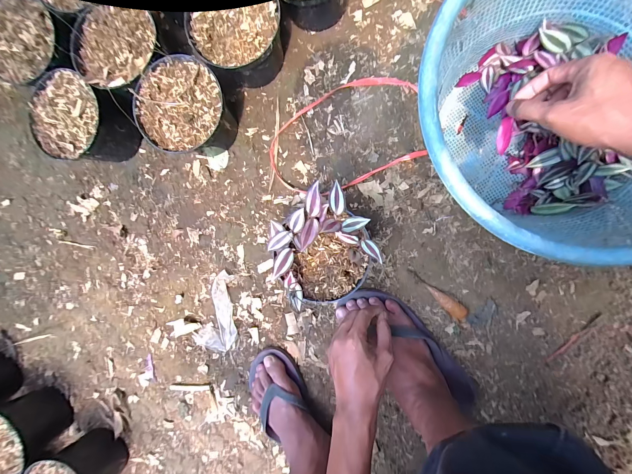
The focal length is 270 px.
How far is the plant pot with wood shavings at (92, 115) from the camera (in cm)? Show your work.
Edges: (32, 133), (140, 133)
Actual size ≈ 19.6 cm
Size in the image = 140 - 32 = 108 px
Distance = focal length * actual size / size in the image = 270 * 19.6 / 108 = 49.0 cm
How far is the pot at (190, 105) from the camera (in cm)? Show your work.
Edges: (134, 121), (236, 121)
Actual size ≈ 18.1 cm
Size in the image = 236 - 134 = 102 px
Distance = focal length * actual size / size in the image = 270 * 18.1 / 102 = 47.9 cm
